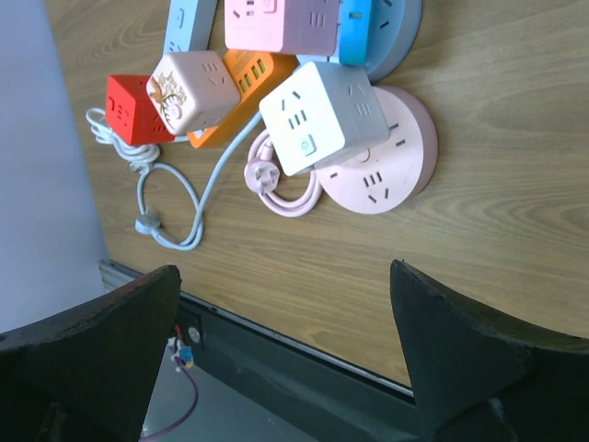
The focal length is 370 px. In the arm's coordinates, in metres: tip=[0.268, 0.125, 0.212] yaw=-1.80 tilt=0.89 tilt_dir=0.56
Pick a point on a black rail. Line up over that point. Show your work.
Black rail: at (304, 351)
Spot straight below the gripper: (446, 195)
Error right in the image ~ -0.151 m
Error up in the image ~ -0.215 m
Image right, in the arm's axes = (cos(yaw), sin(yaw)) = (cos(-1.80), sin(-1.80)) = (-0.227, -0.974)
Image up, in the arm's axes = (-sin(yaw), cos(yaw)) = (0.974, -0.227)
Move = error right * image right + error up * image up = -0.151 * (-0.227, -0.974) + (-0.215) * (0.974, -0.227) = (-0.175, 0.196) m
New position = tip + move = (0.268, 0.125) + (-0.175, 0.196) = (0.093, 0.321) m
Distance to move = sqrt((-0.175)**2 + 0.196**2) = 0.263 m
Lined up already (within 0.02 m)? 0.263 >= 0.02, so no
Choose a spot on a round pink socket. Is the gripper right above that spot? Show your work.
Round pink socket: at (392, 166)
Spot straight below the gripper: (446, 195)
Error right in the image ~ -0.031 m
Error up in the image ~ 0.024 m
Image right, in the arm's axes = (cos(yaw), sin(yaw)) = (cos(-1.80), sin(-1.80)) = (-0.227, -0.974)
Image up, in the arm's axes = (-sin(yaw), cos(yaw)) = (0.974, -0.227)
Move = error right * image right + error up * image up = -0.031 * (-0.227, -0.974) + 0.024 * (0.974, -0.227) = (0.030, 0.025) m
New position = tip + move = (0.268, 0.125) + (0.030, 0.025) = (0.298, 0.150) m
Distance to move = sqrt(0.030**2 + 0.025**2) = 0.039 m
Lined up (within 0.02 m)? 0.039 >= 0.02, so no
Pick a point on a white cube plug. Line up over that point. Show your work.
White cube plug: at (317, 120)
Spot straight below the gripper: (446, 195)
Error right in the image ~ -0.054 m
Error up in the image ~ 0.057 m
Image right, in the arm's axes = (cos(yaw), sin(yaw)) = (cos(-1.80), sin(-1.80)) = (-0.227, -0.974)
Image up, in the arm's axes = (-sin(yaw), cos(yaw)) = (0.974, -0.227)
Move = error right * image right + error up * image up = -0.054 * (-0.227, -0.974) + 0.057 * (0.974, -0.227) = (0.068, 0.040) m
New position = tip + move = (0.268, 0.125) + (0.068, 0.040) = (0.336, 0.165) m
Distance to move = sqrt(0.068**2 + 0.040**2) = 0.079 m
Lined up already (within 0.02 m)? 0.079 >= 0.02, so no
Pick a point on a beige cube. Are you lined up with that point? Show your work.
Beige cube: at (189, 90)
Spot straight below the gripper: (446, 195)
Error right in the image ~ -0.191 m
Error up in the image ~ 0.082 m
Image right, in the arm's axes = (cos(yaw), sin(yaw)) = (cos(-1.80), sin(-1.80)) = (-0.227, -0.974)
Image up, in the arm's axes = (-sin(yaw), cos(yaw)) = (0.974, -0.227)
Move = error right * image right + error up * image up = -0.191 * (-0.227, -0.974) + 0.082 * (0.974, -0.227) = (0.123, 0.167) m
New position = tip + move = (0.268, 0.125) + (0.123, 0.167) = (0.391, 0.292) m
Distance to move = sqrt(0.123**2 + 0.167**2) = 0.207 m
Lined up (within 0.02 m)? 0.207 >= 0.02, so no
